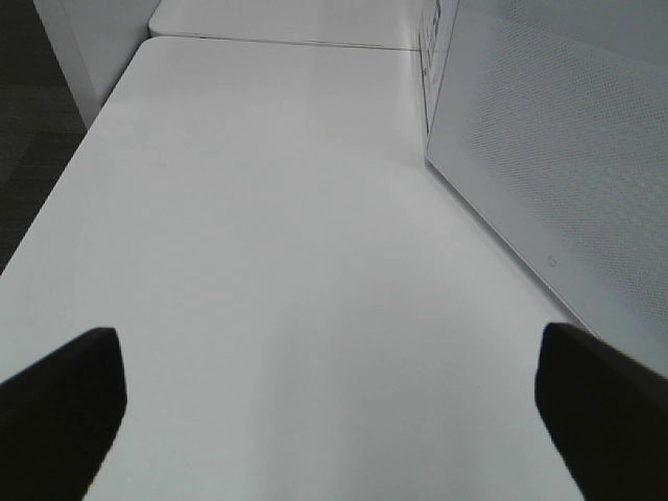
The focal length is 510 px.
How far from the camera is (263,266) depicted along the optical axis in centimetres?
43.4

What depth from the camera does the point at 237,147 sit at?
53.7 centimetres

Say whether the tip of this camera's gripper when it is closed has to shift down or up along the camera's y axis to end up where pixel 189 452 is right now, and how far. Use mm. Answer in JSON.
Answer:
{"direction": "down", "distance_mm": 112}

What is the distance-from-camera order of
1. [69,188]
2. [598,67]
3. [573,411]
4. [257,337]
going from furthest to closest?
[69,188]
[257,337]
[598,67]
[573,411]

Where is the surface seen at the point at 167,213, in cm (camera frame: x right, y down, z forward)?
(-15.1, -1.3, 47.3)

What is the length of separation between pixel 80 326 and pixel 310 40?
0.462 meters

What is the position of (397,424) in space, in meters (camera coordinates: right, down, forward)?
(0.044, 0.132, 0.347)

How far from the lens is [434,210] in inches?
18.99

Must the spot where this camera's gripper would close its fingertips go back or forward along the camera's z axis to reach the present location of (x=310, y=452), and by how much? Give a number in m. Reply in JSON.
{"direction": "forward", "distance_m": 0.212}

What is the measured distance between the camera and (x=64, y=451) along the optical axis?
96 mm

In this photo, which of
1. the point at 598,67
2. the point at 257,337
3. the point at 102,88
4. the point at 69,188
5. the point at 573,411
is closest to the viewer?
the point at 573,411

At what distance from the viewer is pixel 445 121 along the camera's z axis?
48.0cm

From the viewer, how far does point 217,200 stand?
48.4 cm

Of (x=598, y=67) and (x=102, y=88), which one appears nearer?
(x=598, y=67)

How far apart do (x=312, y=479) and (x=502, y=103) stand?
0.994ft

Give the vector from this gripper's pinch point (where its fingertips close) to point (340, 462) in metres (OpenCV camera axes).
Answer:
(0.006, 0.118, 0.208)

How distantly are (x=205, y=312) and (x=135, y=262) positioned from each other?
82 millimetres

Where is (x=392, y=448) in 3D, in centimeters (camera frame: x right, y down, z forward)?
(3.9, 14.3, 33.6)

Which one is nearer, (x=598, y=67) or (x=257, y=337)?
(x=598, y=67)

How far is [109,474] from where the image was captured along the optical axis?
0.321 m

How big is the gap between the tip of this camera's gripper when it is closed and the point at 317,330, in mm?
277

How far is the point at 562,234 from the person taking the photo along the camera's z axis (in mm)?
390

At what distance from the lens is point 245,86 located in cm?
61.1

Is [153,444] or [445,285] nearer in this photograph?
[153,444]

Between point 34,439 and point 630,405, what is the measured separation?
10.1 centimetres

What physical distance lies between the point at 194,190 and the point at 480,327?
0.287m

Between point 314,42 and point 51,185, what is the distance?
3.246 feet
